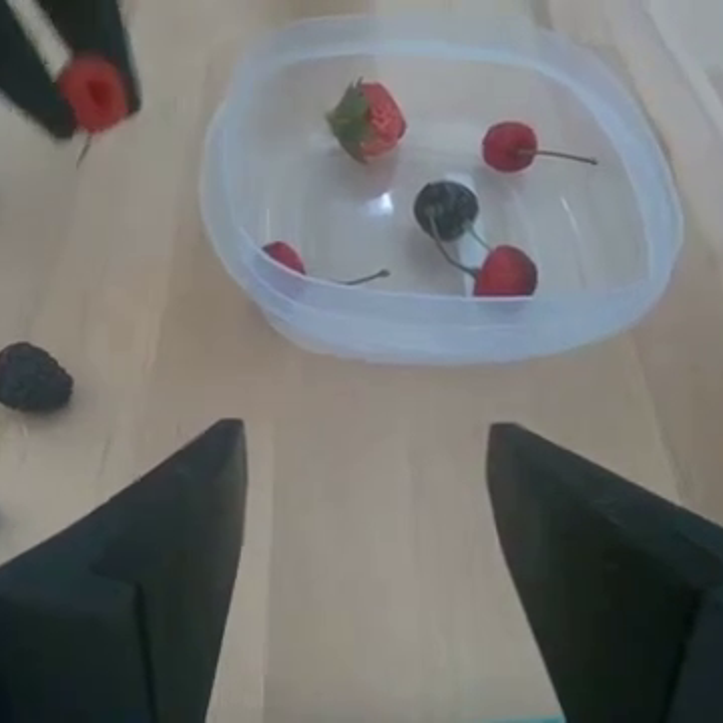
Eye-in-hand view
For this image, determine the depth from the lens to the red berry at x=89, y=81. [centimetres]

Roughly 20.8 cm.

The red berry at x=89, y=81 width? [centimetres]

Roughly 1.8 cm.

